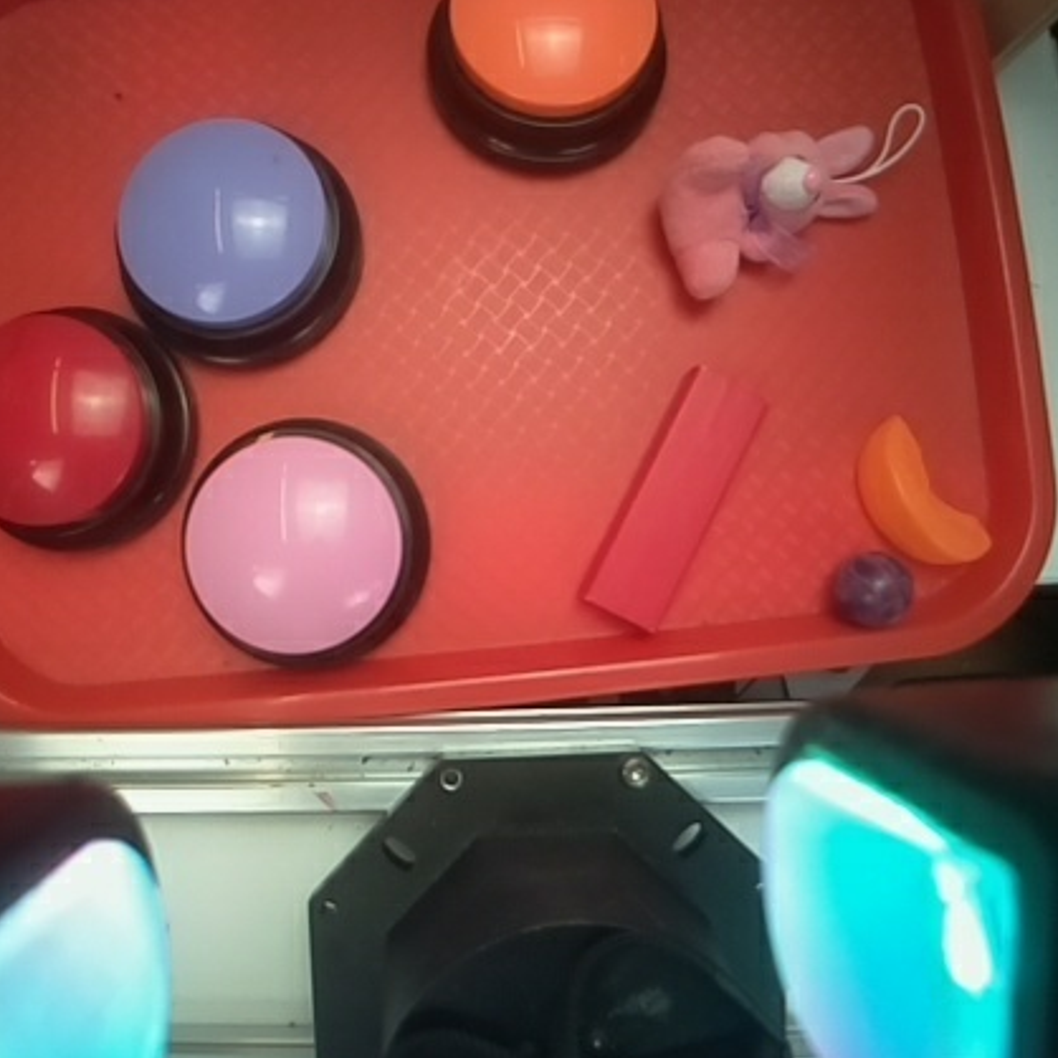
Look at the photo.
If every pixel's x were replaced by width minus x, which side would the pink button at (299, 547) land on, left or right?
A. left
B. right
B
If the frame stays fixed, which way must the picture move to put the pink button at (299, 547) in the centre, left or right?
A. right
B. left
A
